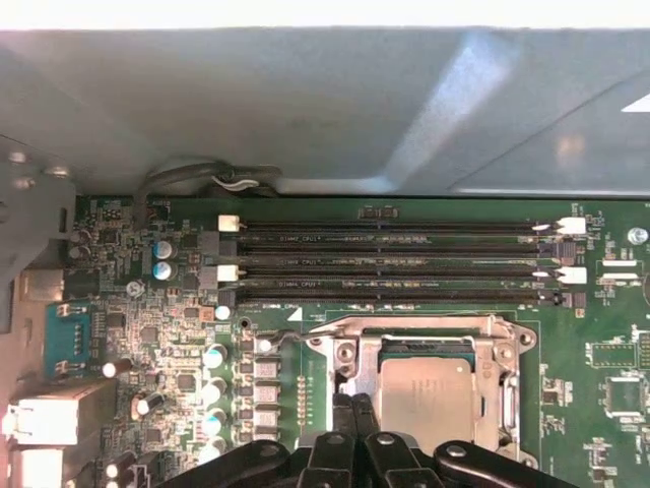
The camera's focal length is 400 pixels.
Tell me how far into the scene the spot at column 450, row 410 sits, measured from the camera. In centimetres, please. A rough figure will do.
17 centimetres
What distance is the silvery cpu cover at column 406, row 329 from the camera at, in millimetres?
177 millimetres
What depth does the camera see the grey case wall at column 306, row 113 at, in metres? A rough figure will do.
0.10 metres
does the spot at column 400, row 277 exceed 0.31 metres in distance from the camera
no
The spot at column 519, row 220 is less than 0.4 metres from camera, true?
yes
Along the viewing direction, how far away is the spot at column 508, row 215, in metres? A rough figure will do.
0.18 metres
